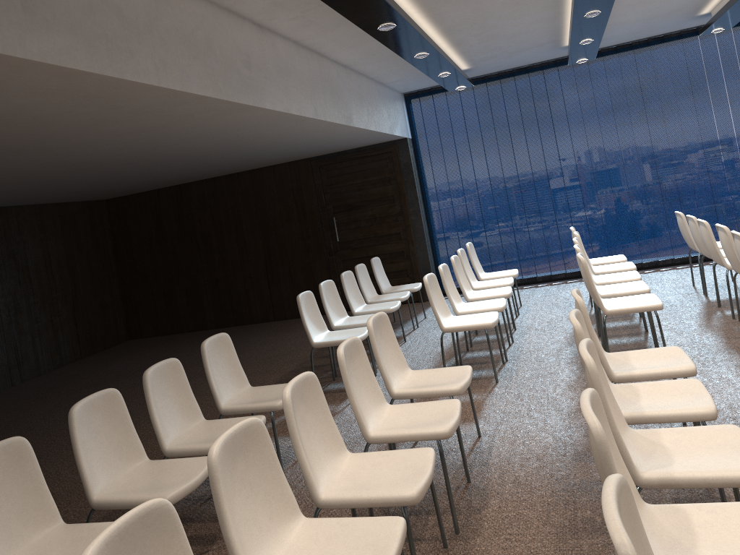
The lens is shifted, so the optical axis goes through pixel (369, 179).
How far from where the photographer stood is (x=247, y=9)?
4.65 meters

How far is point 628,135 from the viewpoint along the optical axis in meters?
8.81

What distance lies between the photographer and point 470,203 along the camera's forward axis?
943 cm

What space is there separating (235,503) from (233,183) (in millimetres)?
8373

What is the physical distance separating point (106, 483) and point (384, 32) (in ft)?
11.8

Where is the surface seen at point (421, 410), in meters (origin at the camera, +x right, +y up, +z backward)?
(0.28, -1.23, -3.38)

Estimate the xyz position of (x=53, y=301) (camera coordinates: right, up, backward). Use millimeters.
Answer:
(-4750, -1829, -9494)

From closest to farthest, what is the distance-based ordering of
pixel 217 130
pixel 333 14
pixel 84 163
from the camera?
pixel 333 14, pixel 217 130, pixel 84 163

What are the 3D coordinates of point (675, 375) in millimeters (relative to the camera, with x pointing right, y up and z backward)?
(1579, -1012, -3276)

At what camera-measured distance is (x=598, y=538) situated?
2739 mm

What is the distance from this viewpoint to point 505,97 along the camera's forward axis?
30.4 feet

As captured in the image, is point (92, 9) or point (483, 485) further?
point (483, 485)

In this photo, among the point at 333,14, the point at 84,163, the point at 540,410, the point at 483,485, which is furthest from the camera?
the point at 84,163

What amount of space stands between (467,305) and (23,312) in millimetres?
6535

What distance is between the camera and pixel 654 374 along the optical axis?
330cm

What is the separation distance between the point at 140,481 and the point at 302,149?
575cm

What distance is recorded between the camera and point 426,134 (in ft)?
31.4

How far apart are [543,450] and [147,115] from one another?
331 centimetres

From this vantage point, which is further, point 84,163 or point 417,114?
point 417,114

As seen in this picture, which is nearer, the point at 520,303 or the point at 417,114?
the point at 520,303

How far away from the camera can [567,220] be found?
357 inches

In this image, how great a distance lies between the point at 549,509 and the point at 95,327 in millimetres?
8944

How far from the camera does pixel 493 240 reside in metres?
9.35
